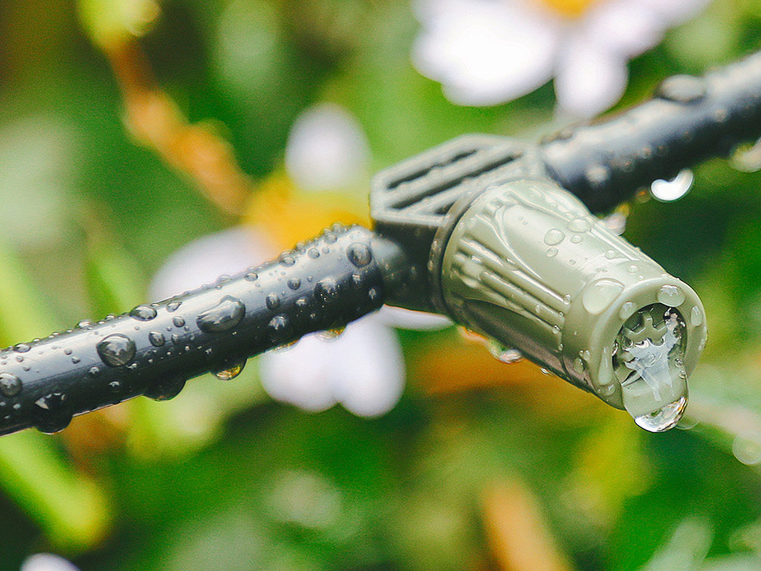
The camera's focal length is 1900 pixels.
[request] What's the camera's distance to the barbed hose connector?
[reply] It's roughly 12.9cm from the lens.
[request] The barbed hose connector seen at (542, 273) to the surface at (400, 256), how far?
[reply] I'd say 1.4cm.
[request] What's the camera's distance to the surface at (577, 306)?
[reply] 12.6cm or so.
